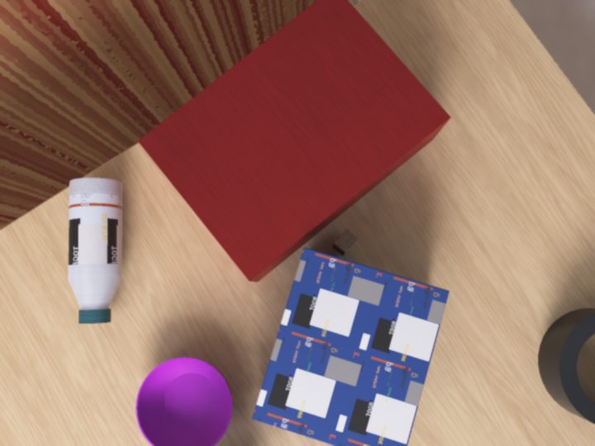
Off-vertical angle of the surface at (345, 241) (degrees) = 90°
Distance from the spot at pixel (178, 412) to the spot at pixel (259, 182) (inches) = 9.7 inches
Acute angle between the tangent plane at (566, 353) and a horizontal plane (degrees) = 0°
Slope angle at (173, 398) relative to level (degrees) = 0°
